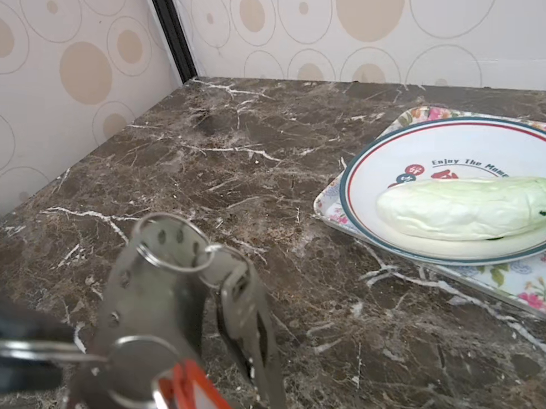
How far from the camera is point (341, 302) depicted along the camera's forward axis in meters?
0.32

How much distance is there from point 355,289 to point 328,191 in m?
0.11

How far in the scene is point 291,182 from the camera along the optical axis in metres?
0.47

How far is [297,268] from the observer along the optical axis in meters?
0.36

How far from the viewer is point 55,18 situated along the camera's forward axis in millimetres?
651

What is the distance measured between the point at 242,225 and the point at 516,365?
0.27m

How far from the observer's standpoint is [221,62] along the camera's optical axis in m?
0.82

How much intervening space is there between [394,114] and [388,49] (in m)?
0.14

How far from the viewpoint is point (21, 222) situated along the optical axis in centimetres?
55.2

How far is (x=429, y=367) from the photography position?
0.866 feet

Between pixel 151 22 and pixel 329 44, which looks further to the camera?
pixel 151 22

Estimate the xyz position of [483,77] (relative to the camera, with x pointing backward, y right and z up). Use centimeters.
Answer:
(-55.1, 28.0, 15.6)

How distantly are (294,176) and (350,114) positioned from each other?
14.2 centimetres

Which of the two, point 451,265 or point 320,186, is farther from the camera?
point 320,186

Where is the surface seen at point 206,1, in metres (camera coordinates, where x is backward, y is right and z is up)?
(-0.754, -0.134, 0.366)

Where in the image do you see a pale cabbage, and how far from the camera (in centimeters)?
(468, 205), 30.2 centimeters

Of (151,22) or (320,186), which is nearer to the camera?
(320,186)

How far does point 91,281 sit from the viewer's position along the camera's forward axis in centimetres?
41.1
